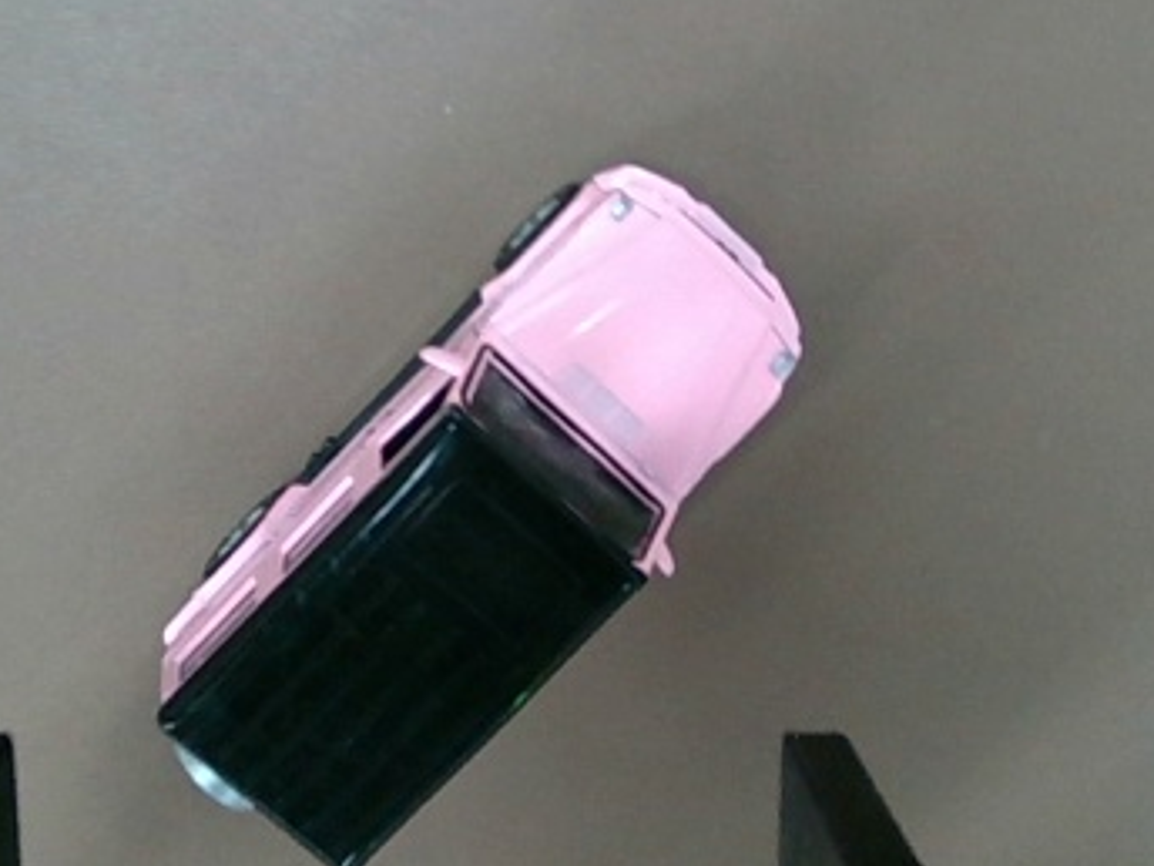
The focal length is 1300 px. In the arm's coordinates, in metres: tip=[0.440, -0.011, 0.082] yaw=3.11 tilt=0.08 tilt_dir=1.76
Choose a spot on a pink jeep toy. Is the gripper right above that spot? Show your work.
Pink jeep toy: at (474, 525)
Spot straight below the gripper: (412, 629)
Offset right in the picture ≈ 0.010 m
Offset up in the picture ≈ 0.016 m
Picture right, in the arm's axes = (cos(yaw), sin(yaw)) = (cos(3.11), sin(3.11)) = (-1.000, 0.032)
Picture up, in the arm's axes = (-sin(yaw), cos(yaw)) = (-0.032, -1.000)
Move = offset right × picture right + offset up × picture up = 0.010 × (-1.000, 0.032) + 0.016 × (-0.032, -1.000) = (-0.011, -0.016) m
Goal = tip + move = (0.440, -0.011) + (-0.011, -0.016) = (0.429, -0.027) m
Length of the move = √((-0.011)² + (-0.016)²) = 0.019 m
Lined up (within 0.02 m)? 0.019 < 0.02, so yes
